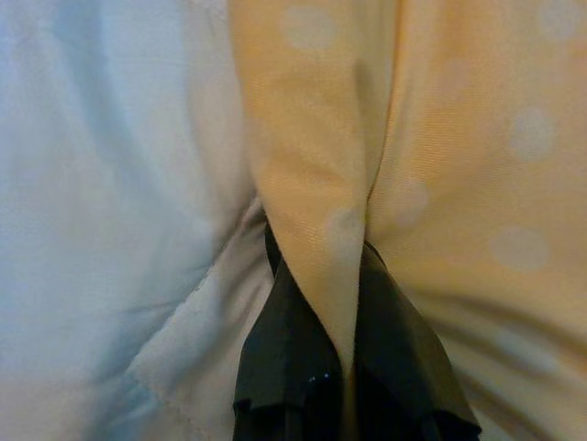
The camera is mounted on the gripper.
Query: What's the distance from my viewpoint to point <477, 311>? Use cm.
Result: 8cm
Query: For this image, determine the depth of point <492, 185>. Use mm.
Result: 81mm
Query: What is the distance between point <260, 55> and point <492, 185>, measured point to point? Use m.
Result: 0.06m
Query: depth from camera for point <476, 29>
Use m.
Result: 0.08m
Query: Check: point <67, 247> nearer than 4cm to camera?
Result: no
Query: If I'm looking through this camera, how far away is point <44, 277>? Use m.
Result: 0.07m
